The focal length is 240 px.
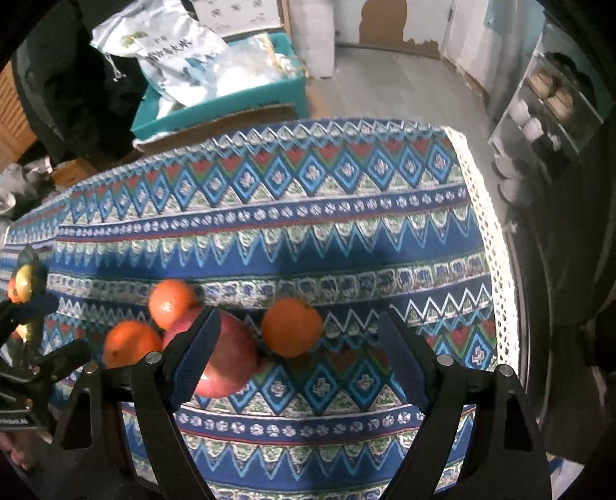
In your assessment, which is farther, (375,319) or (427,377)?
(375,319)

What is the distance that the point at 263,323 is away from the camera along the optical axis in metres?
0.170

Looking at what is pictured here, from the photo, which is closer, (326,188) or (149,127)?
(326,188)

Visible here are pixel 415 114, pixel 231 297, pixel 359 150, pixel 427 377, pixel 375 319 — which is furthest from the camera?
pixel 415 114

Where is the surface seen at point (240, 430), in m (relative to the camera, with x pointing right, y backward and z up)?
(-0.051, -0.159, -0.159)

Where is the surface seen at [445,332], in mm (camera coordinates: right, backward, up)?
(128, -169, -73)

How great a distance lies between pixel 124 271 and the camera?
229mm

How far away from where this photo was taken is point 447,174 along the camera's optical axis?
0.693ft

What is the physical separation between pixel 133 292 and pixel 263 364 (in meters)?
0.167

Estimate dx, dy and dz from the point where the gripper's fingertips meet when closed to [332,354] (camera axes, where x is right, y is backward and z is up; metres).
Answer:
(0.028, -0.057, -0.053)

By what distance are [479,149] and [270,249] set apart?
982 mm

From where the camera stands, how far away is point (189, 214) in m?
0.244

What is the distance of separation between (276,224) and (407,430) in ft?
0.763

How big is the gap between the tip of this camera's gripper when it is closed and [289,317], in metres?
0.038

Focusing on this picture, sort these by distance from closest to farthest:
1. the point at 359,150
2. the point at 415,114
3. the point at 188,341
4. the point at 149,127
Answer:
the point at 188,341 < the point at 359,150 < the point at 149,127 < the point at 415,114

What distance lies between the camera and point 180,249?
23.3 cm

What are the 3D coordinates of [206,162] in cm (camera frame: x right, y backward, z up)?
(-10.4, -24.5, 9.8)

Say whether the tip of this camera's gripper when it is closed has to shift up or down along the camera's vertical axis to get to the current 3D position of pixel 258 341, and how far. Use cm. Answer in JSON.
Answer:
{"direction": "down", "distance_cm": 4.5}

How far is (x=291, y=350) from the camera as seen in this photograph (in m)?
0.159

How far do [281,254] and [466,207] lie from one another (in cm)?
19.3

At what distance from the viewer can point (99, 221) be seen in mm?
248

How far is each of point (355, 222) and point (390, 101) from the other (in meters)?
0.897

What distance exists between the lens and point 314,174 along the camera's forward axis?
0.239 m

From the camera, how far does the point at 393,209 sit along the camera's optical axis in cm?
22.0

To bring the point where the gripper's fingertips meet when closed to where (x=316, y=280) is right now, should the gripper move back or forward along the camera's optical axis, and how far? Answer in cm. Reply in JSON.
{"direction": "forward", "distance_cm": 8.2}

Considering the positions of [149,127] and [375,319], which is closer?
[375,319]

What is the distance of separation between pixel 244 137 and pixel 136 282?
0.684 feet
